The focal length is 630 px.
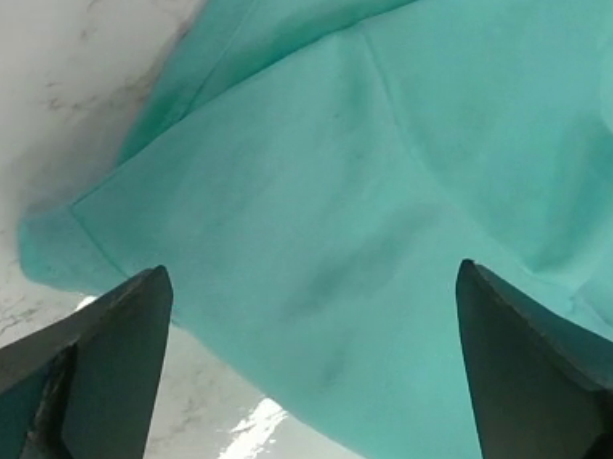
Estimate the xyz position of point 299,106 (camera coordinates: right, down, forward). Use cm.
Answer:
(-0.3, -4.5, 23.0)

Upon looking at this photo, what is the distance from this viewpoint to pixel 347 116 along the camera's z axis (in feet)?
0.793

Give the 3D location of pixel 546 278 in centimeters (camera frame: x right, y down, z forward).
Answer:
(11.6, 2.4, 30.3)

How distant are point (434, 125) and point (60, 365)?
0.205 meters

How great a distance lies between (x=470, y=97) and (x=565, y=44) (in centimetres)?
6.8

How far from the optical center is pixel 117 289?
0.127 meters

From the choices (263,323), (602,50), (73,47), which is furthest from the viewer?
(602,50)

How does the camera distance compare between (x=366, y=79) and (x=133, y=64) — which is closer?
(x=133, y=64)

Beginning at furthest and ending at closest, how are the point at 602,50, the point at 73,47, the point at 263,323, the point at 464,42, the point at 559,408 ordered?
the point at 602,50
the point at 464,42
the point at 263,323
the point at 73,47
the point at 559,408

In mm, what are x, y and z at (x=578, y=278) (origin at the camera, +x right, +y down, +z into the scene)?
(135, 24, 311)

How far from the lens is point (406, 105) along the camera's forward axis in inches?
10.06

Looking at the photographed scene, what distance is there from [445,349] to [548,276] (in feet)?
0.212

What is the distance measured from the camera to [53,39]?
7.72 inches

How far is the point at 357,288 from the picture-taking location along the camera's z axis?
0.854 ft

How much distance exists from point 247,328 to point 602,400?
173 millimetres

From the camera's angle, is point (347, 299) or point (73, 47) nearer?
point (73, 47)

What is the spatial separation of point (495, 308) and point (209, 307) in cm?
13.3

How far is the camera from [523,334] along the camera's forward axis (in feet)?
0.330

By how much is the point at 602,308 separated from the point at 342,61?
22.1cm

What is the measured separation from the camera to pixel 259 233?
23.6cm

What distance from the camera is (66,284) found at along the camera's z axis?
0.692 ft

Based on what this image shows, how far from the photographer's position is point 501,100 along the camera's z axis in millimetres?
283
